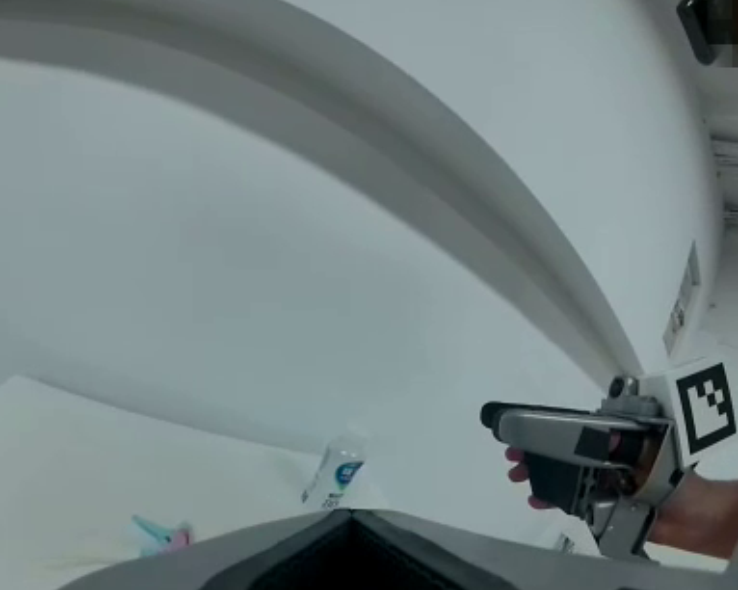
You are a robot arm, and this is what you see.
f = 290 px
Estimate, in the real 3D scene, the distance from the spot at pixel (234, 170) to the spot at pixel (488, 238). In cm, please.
59.2 centimeters.

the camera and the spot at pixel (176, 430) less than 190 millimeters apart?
Nope.

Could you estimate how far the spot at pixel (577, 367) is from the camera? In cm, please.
101.3 centimeters.

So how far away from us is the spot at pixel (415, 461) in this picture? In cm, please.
75.6 centimeters.

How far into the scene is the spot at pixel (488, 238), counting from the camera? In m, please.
0.734 meters.

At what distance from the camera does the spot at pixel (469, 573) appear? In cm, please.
4.9 centimeters.

